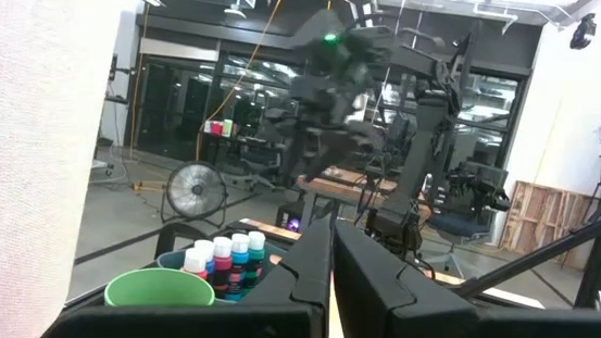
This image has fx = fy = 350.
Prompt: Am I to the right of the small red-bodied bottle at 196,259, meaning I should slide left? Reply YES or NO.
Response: YES

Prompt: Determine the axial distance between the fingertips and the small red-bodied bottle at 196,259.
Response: Roughly 28.4 cm ahead of the tips.

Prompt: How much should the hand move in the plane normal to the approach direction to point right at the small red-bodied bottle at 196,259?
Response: Shift 15.0 cm to the left and 19.7 cm down.

